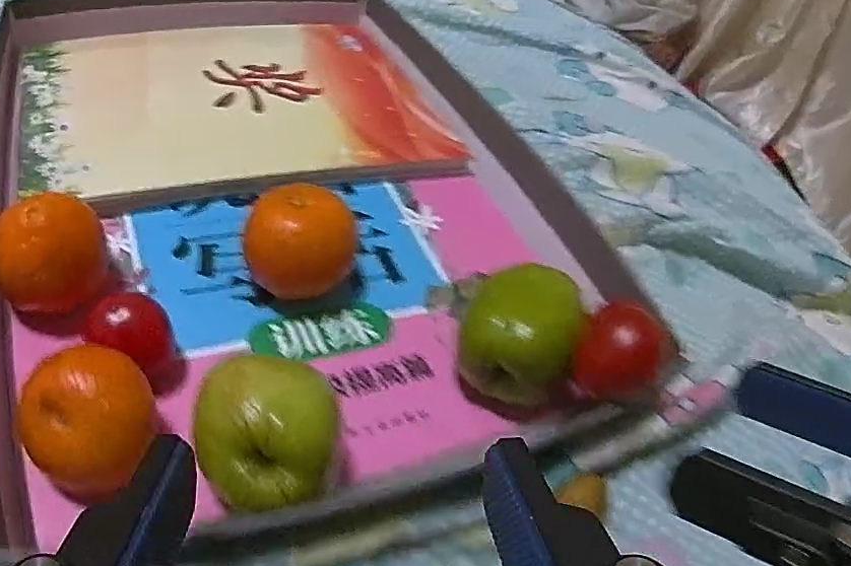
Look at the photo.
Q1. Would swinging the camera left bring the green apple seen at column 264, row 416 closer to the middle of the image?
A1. Yes.

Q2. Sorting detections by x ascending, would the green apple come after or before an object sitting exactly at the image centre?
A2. Before.

